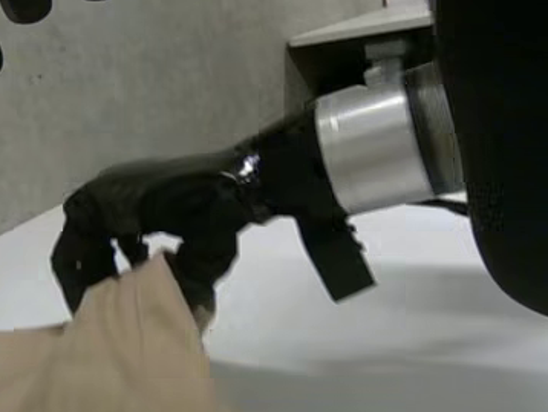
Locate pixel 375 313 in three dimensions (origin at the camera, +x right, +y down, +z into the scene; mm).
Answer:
(78, 84, 479)

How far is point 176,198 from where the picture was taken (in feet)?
0.982

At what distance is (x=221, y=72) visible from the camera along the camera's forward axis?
1.464 meters

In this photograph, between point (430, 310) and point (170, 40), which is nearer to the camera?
point (430, 310)

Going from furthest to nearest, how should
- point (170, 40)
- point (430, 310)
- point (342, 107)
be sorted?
point (170, 40), point (430, 310), point (342, 107)

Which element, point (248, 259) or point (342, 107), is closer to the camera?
point (342, 107)

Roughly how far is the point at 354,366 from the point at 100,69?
832mm

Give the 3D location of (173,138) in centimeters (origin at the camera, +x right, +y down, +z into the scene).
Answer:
(-21.7, -14.5, 128.2)

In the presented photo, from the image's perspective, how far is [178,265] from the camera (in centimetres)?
31.9

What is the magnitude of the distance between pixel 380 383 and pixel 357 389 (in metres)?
0.015

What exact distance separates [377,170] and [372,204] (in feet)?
0.066

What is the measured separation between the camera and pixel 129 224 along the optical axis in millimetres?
313

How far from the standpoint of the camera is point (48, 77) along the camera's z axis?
0.953 meters

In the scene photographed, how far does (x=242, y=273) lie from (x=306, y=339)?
0.488 feet

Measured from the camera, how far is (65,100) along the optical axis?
991 millimetres

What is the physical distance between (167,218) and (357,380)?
18.2 cm

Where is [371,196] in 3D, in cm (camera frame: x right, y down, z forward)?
(4.6, -0.4, 29.6)

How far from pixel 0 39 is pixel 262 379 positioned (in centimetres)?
70.6

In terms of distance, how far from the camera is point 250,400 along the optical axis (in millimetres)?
397

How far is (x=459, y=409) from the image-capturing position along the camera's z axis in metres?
0.360

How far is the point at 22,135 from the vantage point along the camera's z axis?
0.911m

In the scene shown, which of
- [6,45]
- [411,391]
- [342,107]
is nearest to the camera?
[342,107]

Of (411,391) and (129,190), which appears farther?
(411,391)
